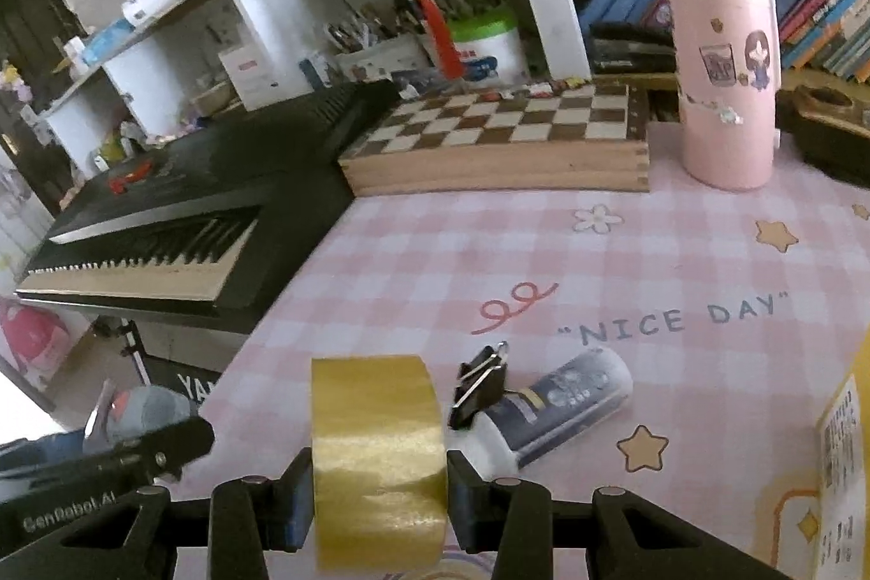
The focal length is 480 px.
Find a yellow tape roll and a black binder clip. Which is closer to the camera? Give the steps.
Yellow tape roll: at (377, 453), depth ≈ 12.6 cm
Black binder clip: at (479, 383), depth ≈ 24.7 cm
Depths: 12.6 < 24.7
Closer to the camera: yellow tape roll
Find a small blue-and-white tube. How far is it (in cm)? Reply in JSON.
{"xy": [568, 402], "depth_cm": 19.7}
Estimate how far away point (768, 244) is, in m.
0.239
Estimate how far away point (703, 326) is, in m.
0.227
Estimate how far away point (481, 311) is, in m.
0.301
